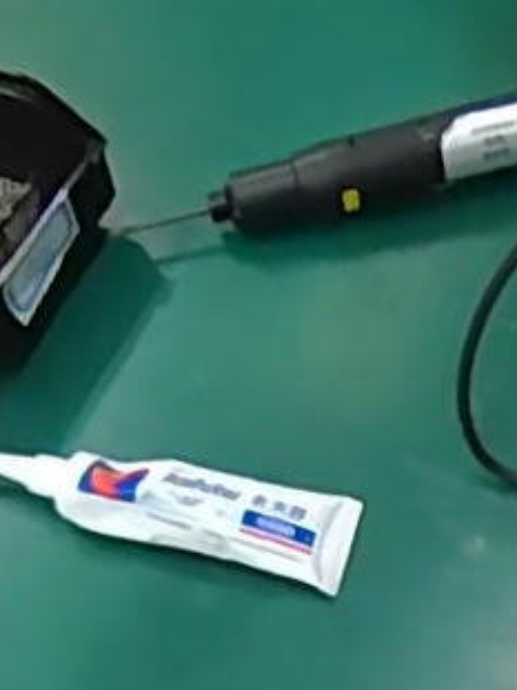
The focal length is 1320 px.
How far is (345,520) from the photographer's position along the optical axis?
50.2cm

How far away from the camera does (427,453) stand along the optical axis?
51.9 centimetres

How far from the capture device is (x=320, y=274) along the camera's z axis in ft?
1.892

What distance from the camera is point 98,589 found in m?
0.502

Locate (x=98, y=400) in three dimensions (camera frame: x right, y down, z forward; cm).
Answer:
(-6.4, 2.2, 55.2)

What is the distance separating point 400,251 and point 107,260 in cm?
12.9

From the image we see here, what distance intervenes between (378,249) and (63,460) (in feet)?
0.540

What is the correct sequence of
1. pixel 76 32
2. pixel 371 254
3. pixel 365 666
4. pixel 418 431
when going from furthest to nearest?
1. pixel 76 32
2. pixel 371 254
3. pixel 418 431
4. pixel 365 666

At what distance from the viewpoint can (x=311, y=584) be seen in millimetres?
490

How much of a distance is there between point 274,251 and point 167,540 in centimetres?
14.6

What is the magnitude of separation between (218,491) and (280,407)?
53 mm

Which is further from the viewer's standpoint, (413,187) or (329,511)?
(413,187)

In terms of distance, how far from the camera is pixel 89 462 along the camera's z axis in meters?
0.517

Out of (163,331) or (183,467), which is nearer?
(183,467)

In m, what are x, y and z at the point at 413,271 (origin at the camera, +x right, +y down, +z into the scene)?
(0.067, -0.032, 0.568)

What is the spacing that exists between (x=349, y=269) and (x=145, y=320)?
0.090 metres

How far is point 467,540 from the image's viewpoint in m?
0.497

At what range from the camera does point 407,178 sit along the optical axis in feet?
1.897

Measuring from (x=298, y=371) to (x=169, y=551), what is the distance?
9.3cm

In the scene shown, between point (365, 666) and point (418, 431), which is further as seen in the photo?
point (418, 431)

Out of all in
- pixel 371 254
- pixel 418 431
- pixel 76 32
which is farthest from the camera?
pixel 76 32

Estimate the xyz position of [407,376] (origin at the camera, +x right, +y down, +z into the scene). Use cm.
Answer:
(6.1, 1.3, 54.0)

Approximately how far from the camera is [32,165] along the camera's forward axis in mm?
609
